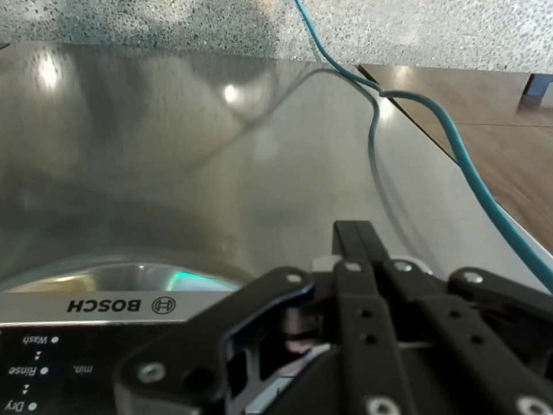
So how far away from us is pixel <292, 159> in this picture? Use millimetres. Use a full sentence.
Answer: In camera coordinates, pixel <292, 159> has a depth of 423 mm.
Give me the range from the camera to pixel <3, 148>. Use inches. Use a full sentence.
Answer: The z-distance from the camera to pixel <3, 148> is 15.0 in.
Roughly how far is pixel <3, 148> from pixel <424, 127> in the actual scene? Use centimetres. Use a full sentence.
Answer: The Euclidean distance from pixel <3, 148> to pixel <424, 127> measures 46.7 cm.
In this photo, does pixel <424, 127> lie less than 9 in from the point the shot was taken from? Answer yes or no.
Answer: no
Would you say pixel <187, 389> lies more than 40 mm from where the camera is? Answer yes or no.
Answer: yes
